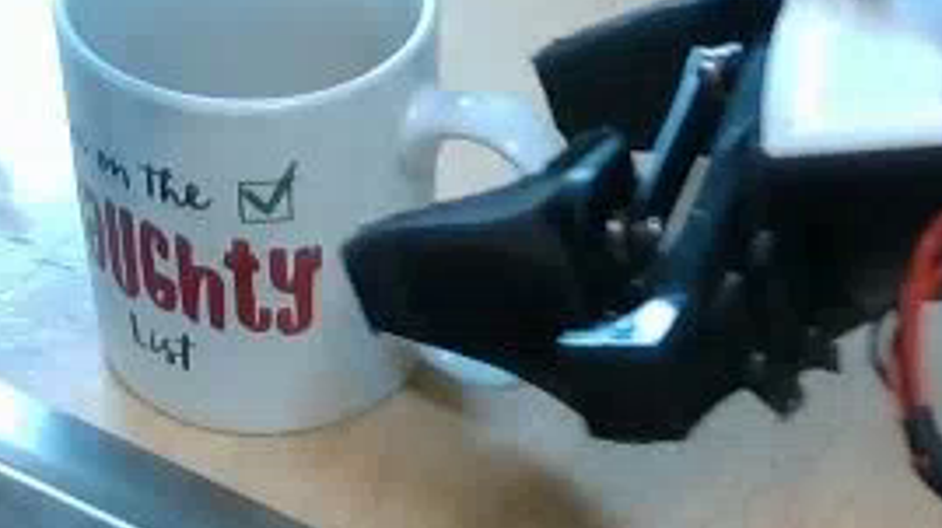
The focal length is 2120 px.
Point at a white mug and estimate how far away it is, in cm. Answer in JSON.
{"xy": [239, 166], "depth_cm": 42.9}
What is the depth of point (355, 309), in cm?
46.7
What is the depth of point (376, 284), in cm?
40.7
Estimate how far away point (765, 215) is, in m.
0.372
